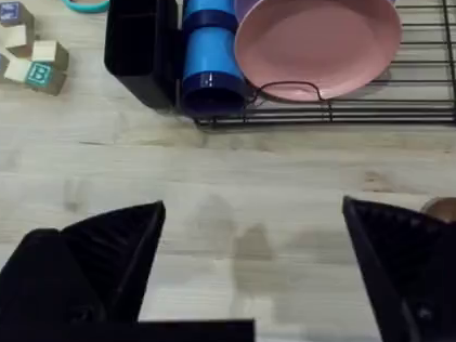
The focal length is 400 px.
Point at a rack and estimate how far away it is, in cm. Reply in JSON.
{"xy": [442, 86], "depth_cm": 52.4}
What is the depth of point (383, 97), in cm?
52.3
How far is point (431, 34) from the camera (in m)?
0.54
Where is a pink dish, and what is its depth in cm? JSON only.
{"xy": [320, 33], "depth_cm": 43.0}
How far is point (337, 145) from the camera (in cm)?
50.8
